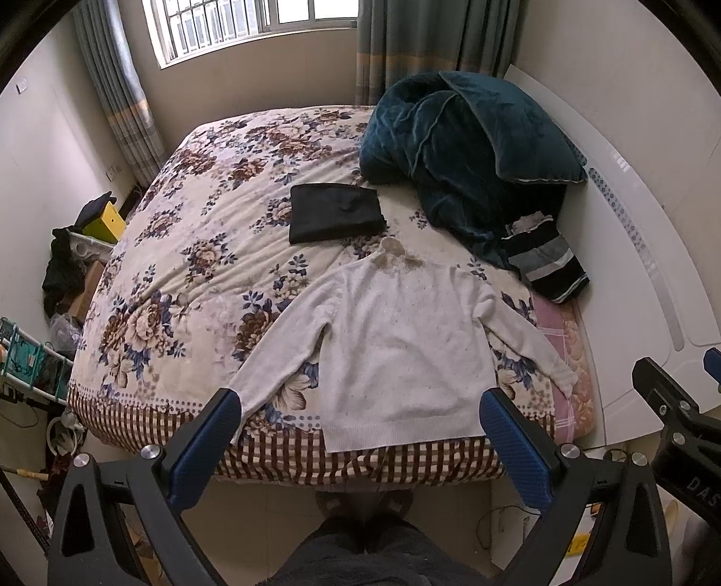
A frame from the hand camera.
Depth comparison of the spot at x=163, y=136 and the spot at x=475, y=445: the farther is the spot at x=163, y=136.
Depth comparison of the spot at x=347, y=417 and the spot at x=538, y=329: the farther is the spot at x=538, y=329.
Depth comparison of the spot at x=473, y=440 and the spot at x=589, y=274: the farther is the spot at x=589, y=274.
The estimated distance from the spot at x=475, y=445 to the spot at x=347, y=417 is 31 centimeters.
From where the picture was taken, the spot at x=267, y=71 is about 125 centimeters away.
